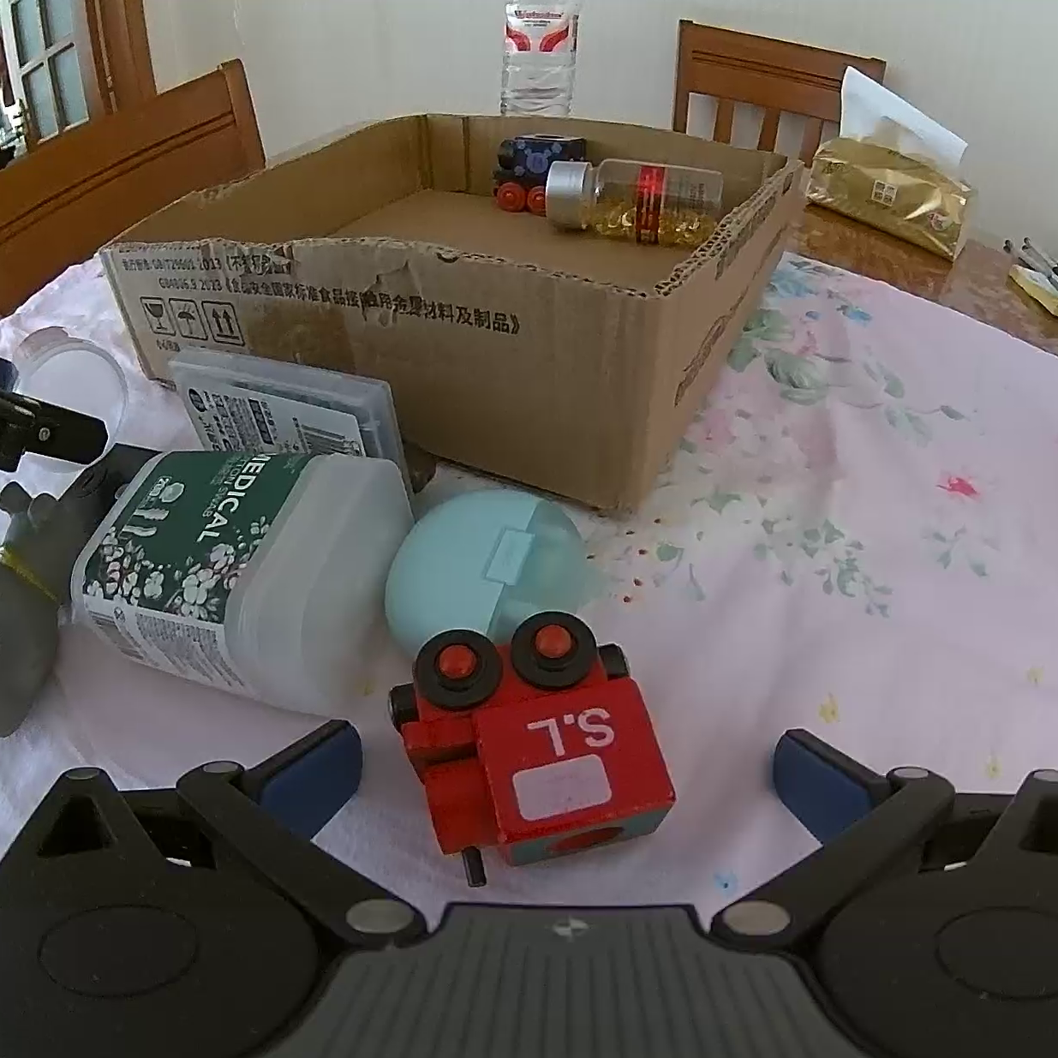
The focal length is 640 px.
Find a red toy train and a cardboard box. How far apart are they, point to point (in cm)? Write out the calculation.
Red toy train: pixel (531, 744), depth ~ 12.4 cm
Cardboard box: pixel (546, 358), depth ~ 16.0 cm
Gap in the image plane ~ 9.1 cm
Depth gap = 16.0 - 12.4 = 3.6 cm
Distance = sqrt(gap in the image plane**2 + depth gap**2) = sqrt(9.1**2 + 3.6**2) = 9.8 cm
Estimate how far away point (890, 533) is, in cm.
20.0
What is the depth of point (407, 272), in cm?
15.5
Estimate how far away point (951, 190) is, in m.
0.351
